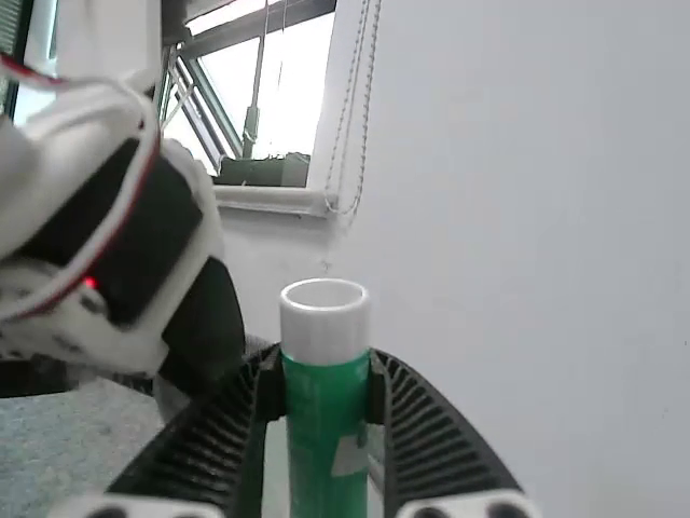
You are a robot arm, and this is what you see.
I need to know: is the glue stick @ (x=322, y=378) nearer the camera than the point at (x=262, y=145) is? yes
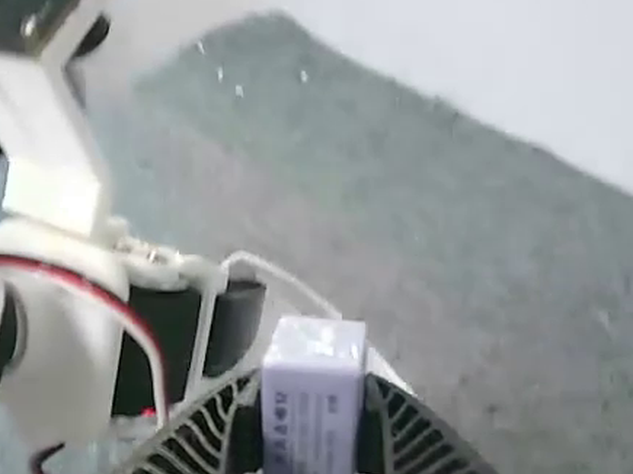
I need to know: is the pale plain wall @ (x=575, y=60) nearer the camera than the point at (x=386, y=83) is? yes
